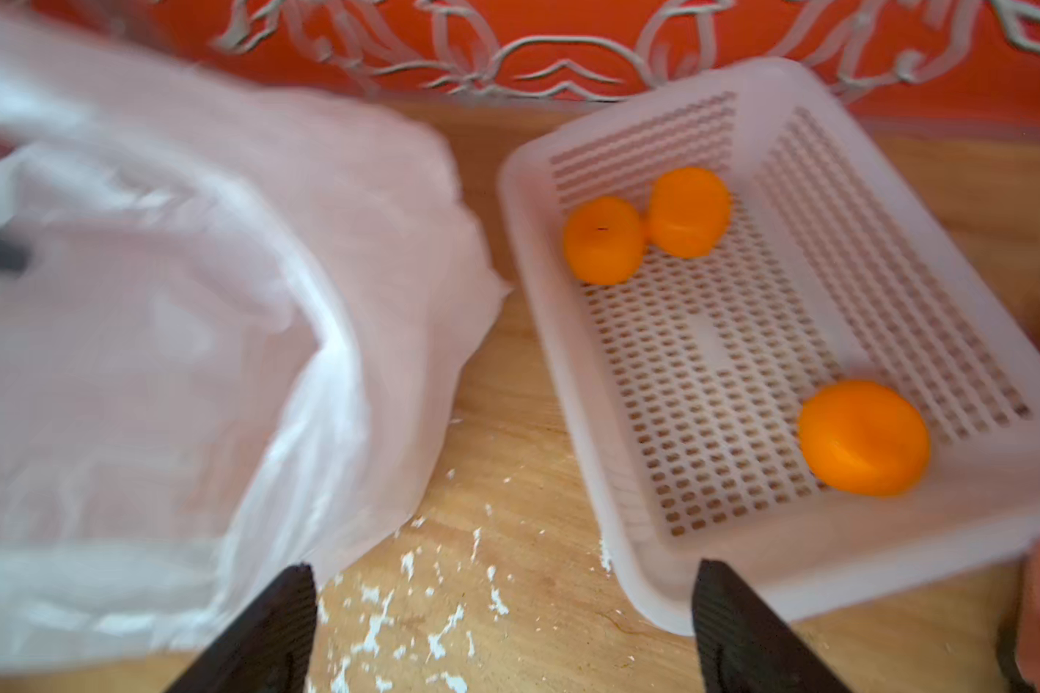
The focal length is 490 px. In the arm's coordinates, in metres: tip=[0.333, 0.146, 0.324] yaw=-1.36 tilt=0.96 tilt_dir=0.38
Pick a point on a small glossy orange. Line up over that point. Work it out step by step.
Small glossy orange: at (690, 202)
Spot straight below the gripper: (606, 584)
Offset right in the image ≈ 0.096 m
Offset up in the image ≈ 0.268 m
Image right, in the arm's axes = (cos(yaw), sin(yaw)) = (cos(-1.36), sin(-1.36)) = (0.209, -0.978)
Image up, in the arm's axes = (-sin(yaw), cos(yaw)) = (0.978, 0.209)
Move = offset right * image right + offset up * image up = 0.096 * (0.209, -0.978) + 0.268 * (0.978, 0.209) = (0.282, -0.038) m
New position = tip + move = (0.333, 0.146) + (0.282, -0.038) = (0.615, 0.108) m
Distance to move = sqrt(0.282^2 + (-0.038)^2) = 0.285 m
Already lined up (within 0.02 m)? 0.285 >= 0.02, so no
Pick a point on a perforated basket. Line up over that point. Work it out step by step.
Perforated basket: at (837, 288)
Spot straight below the gripper: (606, 584)
Offset right in the image ≈ 0.203 m
Offset up in the image ≈ 0.200 m
Image right, in the arm's axes = (cos(yaw), sin(yaw)) = (cos(-1.36), sin(-1.36)) = (0.209, -0.978)
Image up, in the arm's axes = (-sin(yaw), cos(yaw)) = (0.978, 0.209)
Move = offset right * image right + offset up * image up = 0.203 * (0.209, -0.978) + 0.200 * (0.978, 0.209) = (0.238, -0.157) m
New position = tip + move = (0.333, 0.146) + (0.238, -0.157) = (0.571, -0.011) m
Distance to move = sqrt(0.238^2 + (-0.157)^2) = 0.285 m
Already lined up (within 0.02 m)? 0.285 >= 0.02, so no
